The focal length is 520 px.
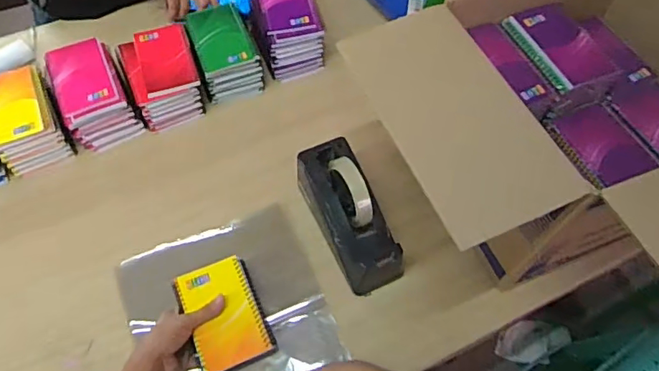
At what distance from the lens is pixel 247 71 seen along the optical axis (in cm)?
90.8

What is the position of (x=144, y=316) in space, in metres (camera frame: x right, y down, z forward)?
(-0.278, 0.196, 0.786)

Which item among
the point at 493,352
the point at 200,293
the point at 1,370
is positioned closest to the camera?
the point at 200,293

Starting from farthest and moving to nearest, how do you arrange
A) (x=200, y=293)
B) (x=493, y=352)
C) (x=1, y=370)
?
1. (x=493, y=352)
2. (x=1, y=370)
3. (x=200, y=293)

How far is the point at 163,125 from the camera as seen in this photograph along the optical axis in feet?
2.979

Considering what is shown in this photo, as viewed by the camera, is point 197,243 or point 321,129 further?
point 321,129

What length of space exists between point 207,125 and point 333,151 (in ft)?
0.881

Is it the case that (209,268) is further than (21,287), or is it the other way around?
(21,287)

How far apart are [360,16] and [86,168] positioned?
60.4 centimetres

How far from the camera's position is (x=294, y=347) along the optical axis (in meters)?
0.745

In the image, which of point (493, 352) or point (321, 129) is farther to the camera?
point (493, 352)

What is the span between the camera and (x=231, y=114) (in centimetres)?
94.3

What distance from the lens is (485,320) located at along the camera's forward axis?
80.1 cm

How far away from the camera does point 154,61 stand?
0.886 meters

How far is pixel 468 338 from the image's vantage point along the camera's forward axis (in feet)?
2.576

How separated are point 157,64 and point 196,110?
103mm

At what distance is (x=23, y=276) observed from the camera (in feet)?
2.761

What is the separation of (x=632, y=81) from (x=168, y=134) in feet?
2.464

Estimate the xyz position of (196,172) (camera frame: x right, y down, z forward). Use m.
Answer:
(-0.241, -0.023, 0.938)

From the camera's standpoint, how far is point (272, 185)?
94.6 centimetres

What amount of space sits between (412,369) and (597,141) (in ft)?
1.347

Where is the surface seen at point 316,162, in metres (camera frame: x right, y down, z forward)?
(-0.020, -0.035, 0.779)

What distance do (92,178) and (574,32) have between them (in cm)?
78.9
